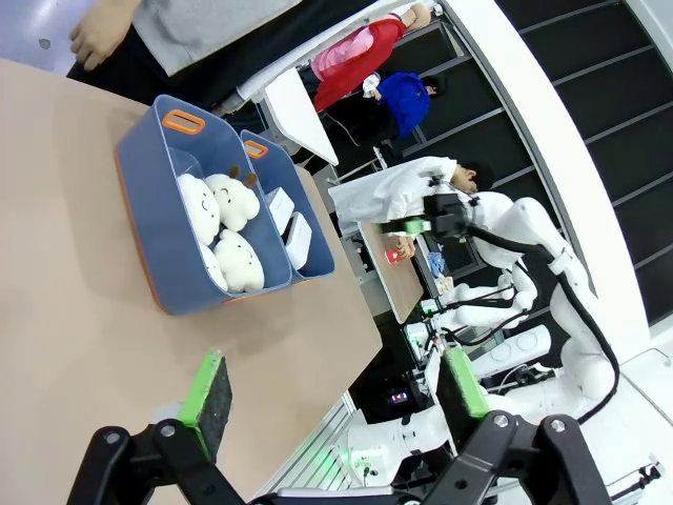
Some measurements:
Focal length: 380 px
Is pixel (649, 229) more distant from the camera than 2 m?
A. Yes
B. No
A
How far away does pixel (253, 318) sit from the point where this was shot?
A. 1.20 m
B. 0.59 m
B
Give an estimate of the distance between pixel (253, 318) and pixel (396, 309).
A. 0.90 m
B. 2.48 m
C. 1.49 m
C
What's the depth to pixel (172, 388)?
A. 0.39 m
B. 0.09 m
C. 0.19 m
A
how far apart pixel (392, 247) and pixel (229, 185)
A. 1.97 m
B. 3.30 m
C. 1.17 m
A
Straight-line distance, pixel (595, 61) to pixel (649, 229)?
A. 2.15 m
B. 3.28 m
A
